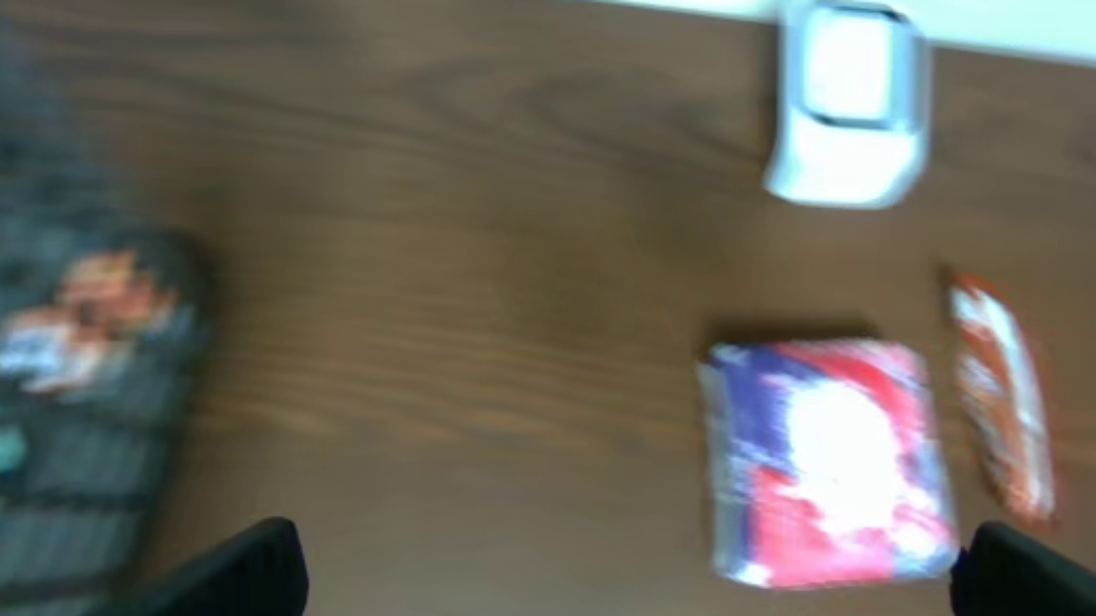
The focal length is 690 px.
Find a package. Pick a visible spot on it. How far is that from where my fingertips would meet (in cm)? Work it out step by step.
Where the fingertips would meet: pixel (621, 560), depth ≈ 9.5 cm
Package: pixel (830, 509), depth ≈ 38.0 cm
Ahead = object depth - fingertip depth = 38.0 - 9.5 = 28.5 cm
Right of the fingertips ≈ 11.3 cm
Down from the fingertips ≈ 7.2 cm
Straight-line distance = sqrt(ahead^2 + right^2 + down^2) = sqrt(28.5^2 + 11.3^2 + 7.2^2) = 31.5 cm
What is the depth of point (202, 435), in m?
0.41
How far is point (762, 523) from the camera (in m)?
0.37
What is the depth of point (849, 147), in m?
0.45
